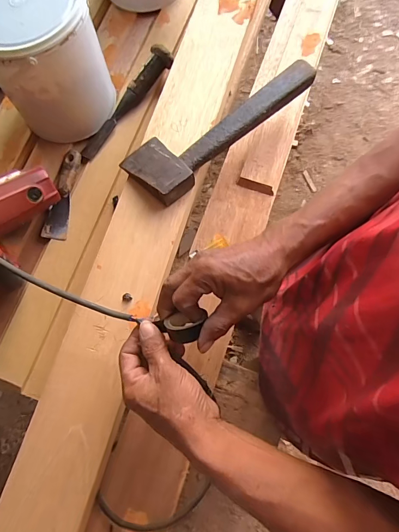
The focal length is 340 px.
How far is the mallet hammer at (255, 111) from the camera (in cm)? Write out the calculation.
Edge pixels: (142, 185), (304, 60)
Real size across the view: about 32.6 cm
Apparent size = sqrt((304 - 142)^2 + (185 - 60)^2) = 205 px
Distance from the camera = focal length * real size / apparent size = 340 * 32.6 / 205 = 54.1 cm
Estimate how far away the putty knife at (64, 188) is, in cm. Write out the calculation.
Edge pixels: (74, 148), (51, 240)
Real size across the view: about 16.4 cm
Apparent size = sqrt((74 - 51)^2 + (240 - 148)^2) = 95 px
Distance from the camera = focal length * real size / apparent size = 340 * 16.4 / 95 = 58.7 cm
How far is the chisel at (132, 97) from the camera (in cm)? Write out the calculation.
Edge pixels: (164, 47), (85, 164)
Real size across the view: about 25.6 cm
Apparent size = sqrt((164 - 85)^2 + (164 - 47)^2) = 141 px
Distance from the camera = focal length * real size / apparent size = 340 * 25.6 / 141 = 61.7 cm
